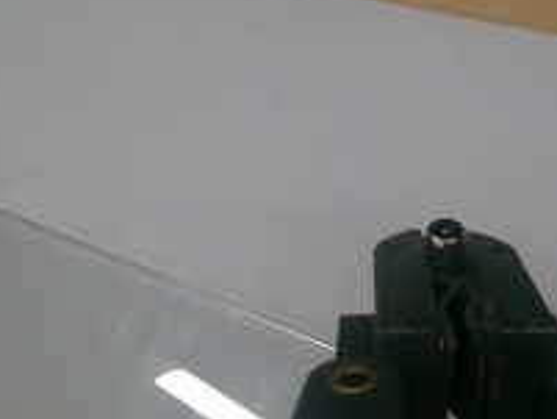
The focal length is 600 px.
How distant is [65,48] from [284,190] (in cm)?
14.4

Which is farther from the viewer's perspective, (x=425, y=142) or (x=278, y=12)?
(x=278, y=12)

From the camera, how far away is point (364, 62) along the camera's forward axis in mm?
226

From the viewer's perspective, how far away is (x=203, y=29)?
0.880ft

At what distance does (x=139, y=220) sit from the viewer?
0.664 ft

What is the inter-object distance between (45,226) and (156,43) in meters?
0.098

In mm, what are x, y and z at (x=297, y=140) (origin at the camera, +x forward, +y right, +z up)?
(209, 7, 23)

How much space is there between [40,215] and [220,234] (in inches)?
2.62

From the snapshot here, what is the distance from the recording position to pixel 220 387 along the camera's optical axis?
0.155m

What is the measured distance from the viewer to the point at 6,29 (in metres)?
0.309

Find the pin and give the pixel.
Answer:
(441, 234)

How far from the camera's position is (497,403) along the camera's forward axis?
0.237 feet

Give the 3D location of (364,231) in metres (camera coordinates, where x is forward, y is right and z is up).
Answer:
(0.175, 0.026, -0.007)

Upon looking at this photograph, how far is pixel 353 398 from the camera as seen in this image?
66 mm

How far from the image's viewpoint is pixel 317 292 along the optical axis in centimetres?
16.6

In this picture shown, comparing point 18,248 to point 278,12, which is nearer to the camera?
point 18,248

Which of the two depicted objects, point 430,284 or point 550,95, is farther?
point 550,95

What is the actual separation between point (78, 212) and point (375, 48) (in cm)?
12.0
